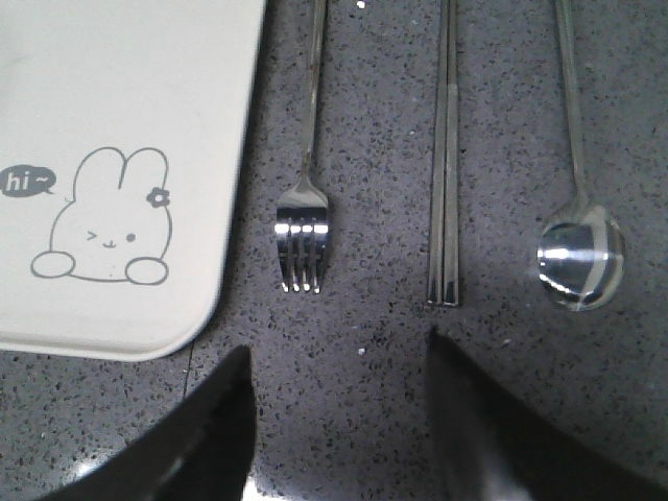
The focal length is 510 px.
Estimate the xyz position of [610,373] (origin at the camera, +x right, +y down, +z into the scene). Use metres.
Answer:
(0.116, 0.056, 0.216)

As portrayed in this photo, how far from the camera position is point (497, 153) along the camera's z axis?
0.825 feet

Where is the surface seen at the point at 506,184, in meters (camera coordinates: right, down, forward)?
(0.084, -0.026, 0.246)

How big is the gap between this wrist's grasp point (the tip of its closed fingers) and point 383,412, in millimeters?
111

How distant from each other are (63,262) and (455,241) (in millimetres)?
186

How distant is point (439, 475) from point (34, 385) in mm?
179

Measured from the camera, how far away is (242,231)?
248 mm

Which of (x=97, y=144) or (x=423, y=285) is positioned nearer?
(x=423, y=285)

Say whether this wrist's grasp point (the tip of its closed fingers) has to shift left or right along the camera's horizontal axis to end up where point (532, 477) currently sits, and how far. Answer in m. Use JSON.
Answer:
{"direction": "right", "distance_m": 0.022}

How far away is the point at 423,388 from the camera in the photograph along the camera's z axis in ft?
0.718

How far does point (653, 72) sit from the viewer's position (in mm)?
260

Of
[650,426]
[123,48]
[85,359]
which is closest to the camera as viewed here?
[650,426]

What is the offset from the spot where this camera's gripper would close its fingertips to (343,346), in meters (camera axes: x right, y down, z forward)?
(0.003, 0.016, 0.111)

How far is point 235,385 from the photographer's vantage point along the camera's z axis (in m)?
0.098

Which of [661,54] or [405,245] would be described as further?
[661,54]

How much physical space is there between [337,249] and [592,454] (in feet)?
0.579

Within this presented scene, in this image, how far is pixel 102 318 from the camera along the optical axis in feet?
0.773

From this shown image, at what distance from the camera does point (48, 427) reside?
8.81 inches

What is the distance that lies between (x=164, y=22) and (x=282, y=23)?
0.218 feet

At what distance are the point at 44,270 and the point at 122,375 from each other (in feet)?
0.217

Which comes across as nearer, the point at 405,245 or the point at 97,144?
the point at 405,245

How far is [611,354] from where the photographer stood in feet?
0.716

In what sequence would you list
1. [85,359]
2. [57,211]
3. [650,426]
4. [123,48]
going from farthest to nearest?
1. [123,48]
2. [57,211]
3. [85,359]
4. [650,426]

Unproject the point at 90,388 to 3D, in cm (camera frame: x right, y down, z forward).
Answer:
(-10.5, 6.6, 22.7)

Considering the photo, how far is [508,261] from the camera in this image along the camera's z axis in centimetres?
23.4

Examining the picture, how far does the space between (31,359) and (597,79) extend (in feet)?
0.989

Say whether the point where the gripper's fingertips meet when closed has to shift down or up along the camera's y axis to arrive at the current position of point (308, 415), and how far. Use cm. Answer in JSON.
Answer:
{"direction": "down", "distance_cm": 4.3}
